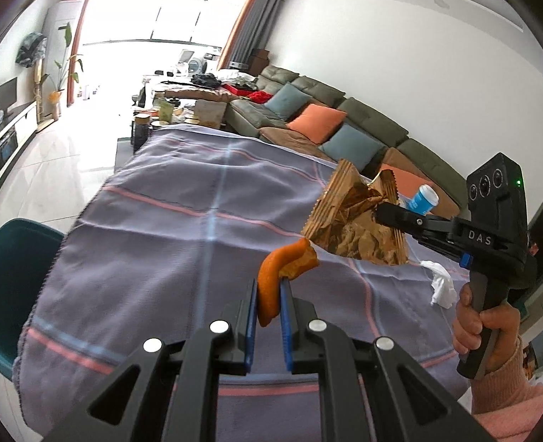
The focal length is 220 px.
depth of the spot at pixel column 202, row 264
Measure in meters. 0.15
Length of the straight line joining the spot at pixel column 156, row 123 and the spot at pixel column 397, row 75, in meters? 1.97
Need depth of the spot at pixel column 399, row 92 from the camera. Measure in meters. 1.44
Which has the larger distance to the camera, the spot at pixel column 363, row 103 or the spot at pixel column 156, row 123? spot at pixel column 363, row 103
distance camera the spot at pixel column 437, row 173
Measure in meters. 1.21
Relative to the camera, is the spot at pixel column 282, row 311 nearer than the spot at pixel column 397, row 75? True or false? True
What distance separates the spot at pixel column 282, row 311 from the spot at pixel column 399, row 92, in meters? 2.12
